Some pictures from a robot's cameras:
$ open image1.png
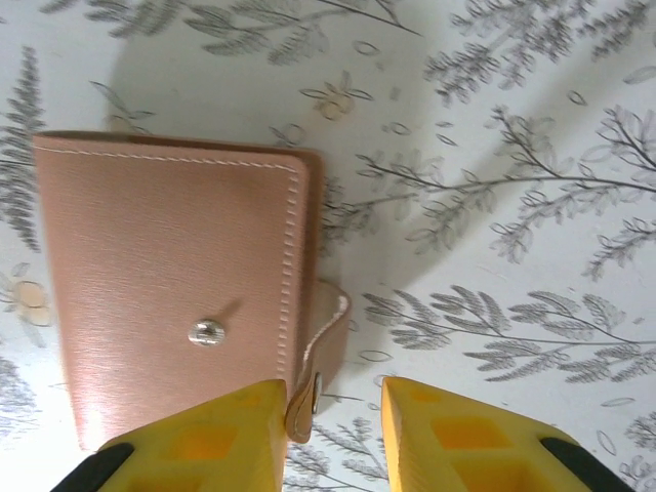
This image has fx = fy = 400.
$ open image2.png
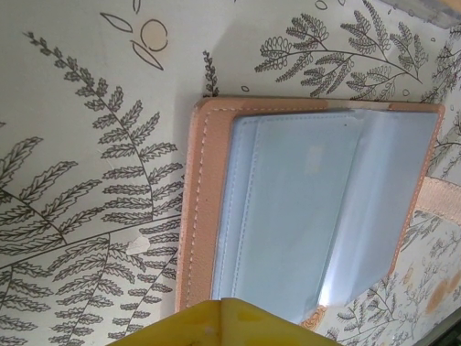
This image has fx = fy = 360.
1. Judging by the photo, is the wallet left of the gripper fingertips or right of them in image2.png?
Right
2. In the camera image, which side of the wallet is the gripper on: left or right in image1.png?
Right
